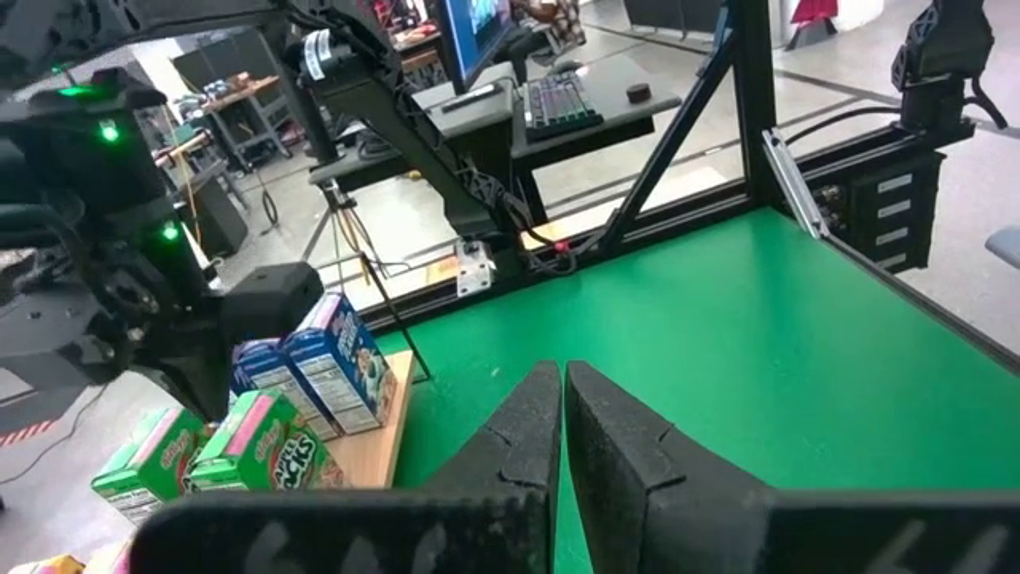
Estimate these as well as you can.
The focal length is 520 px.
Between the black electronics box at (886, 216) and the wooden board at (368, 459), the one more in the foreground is the wooden board.
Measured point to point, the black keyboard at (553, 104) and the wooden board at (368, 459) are 0.91 meters apart.
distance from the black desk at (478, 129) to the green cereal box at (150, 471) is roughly 0.82 meters
